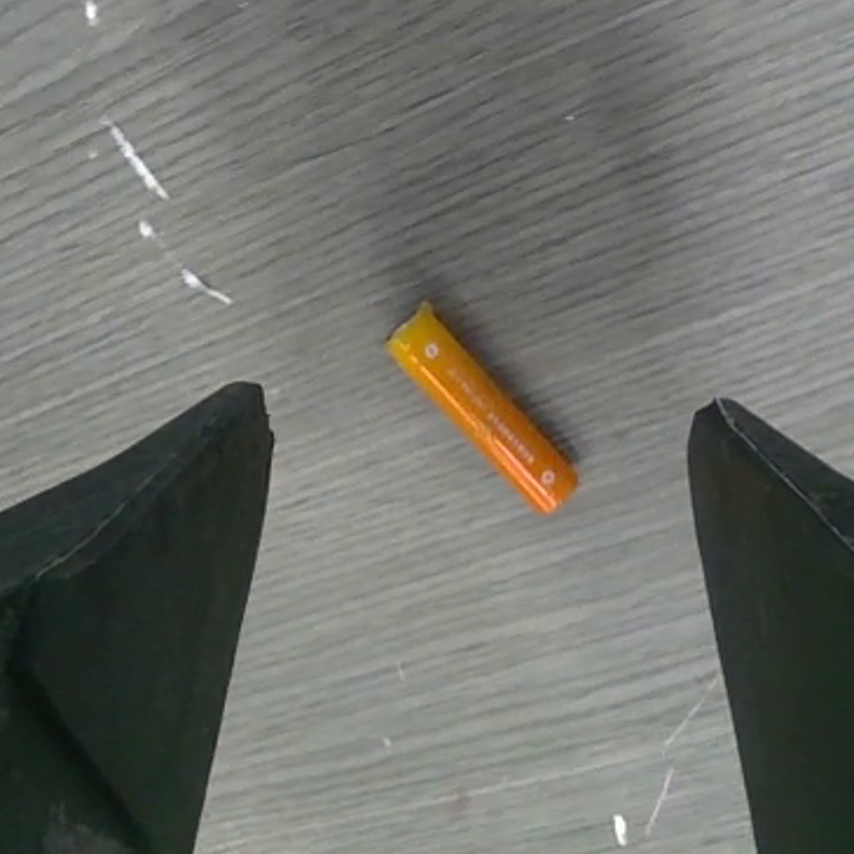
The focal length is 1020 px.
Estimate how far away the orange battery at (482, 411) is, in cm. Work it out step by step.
Physical size ≈ 4.2 cm
Edges: (405, 325), (562, 502)
Size in pixels = √((562 - 405)² + (502 - 325)²) = 237 px
Depth = focal length · physical size / size in pixels = 1020 · 4.2 / 237 = 18.1 cm
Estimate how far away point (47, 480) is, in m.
0.203
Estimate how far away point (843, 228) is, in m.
0.166
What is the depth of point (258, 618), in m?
0.209
